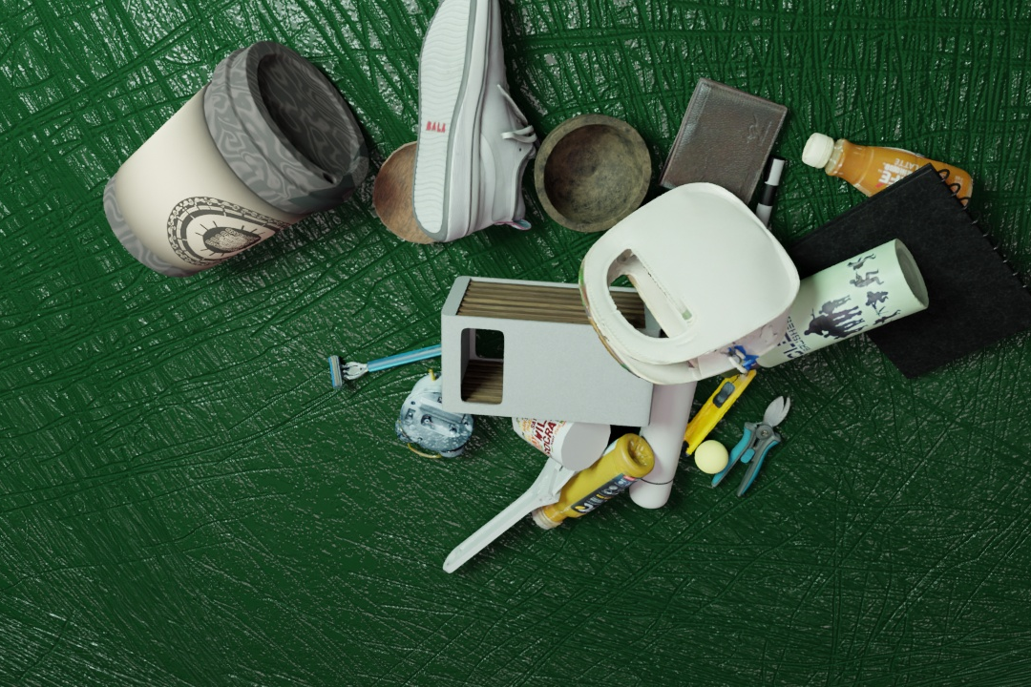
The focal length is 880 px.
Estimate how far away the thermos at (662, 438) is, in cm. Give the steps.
Edges: (675, 384), (643, 508)
Actual size across the view ~ 15.3 cm
Apparent size = sqrt((675 - 643)**2 + (508 - 384)**2) = 128 px
Depth = focal length * actual size / apparent size = 880 * 15.3 / 128 = 105.2 cm
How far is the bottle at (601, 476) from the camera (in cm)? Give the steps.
Edges: (536, 524), (649, 443)
Actual size across the view ~ 16.8 cm
Apparent size = sqrt((649 - 536)**2 + (524 - 443)**2) = 139 px
Depth = focal length * actual size / apparent size = 880 * 16.8 / 139 = 106.4 cm
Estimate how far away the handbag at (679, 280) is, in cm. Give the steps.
Edges: (605, 346), (772, 233)
Actual size across the view ~ 20.4 cm
Apparent size = sqrt((772 - 605)**2 + (346 - 233)**2) = 202 px
Depth = focal length * actual size / apparent size = 880 * 20.4 / 202 = 88.9 cm
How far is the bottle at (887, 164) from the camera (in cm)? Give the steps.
Edges: (801, 156), (972, 189)
Actual size across the view ~ 17.8 cm
Apparent size = sqrt((972 - 801)**2 + (189 - 156)**2) = 174 px
Depth = focal length * actual size / apparent size = 880 * 17.8 / 174 = 90.0 cm
